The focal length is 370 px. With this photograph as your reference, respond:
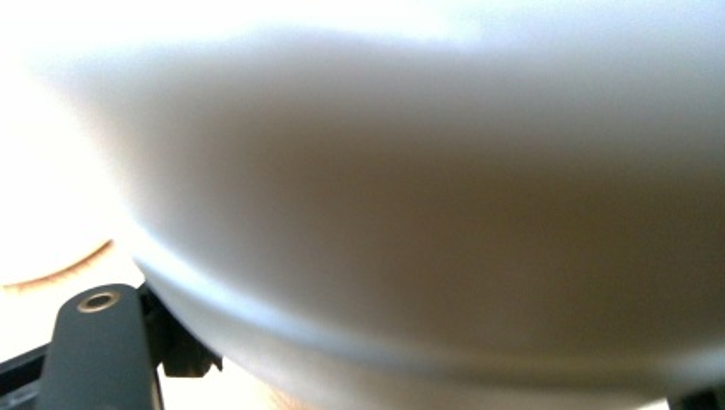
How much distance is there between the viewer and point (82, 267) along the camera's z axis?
156 mm

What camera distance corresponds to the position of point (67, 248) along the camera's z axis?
0.159 meters

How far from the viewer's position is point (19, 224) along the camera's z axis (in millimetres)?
166

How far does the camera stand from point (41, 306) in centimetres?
14.6

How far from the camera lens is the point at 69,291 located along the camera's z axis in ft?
0.491

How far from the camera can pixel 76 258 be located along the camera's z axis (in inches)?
6.17

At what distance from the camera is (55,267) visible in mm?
154
